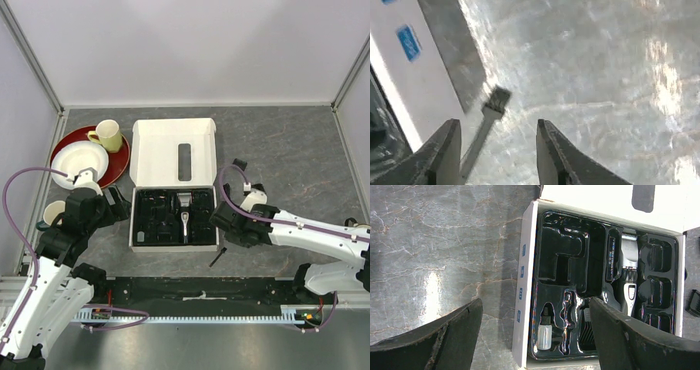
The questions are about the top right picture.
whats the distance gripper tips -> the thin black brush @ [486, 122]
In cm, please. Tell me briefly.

8 cm away.

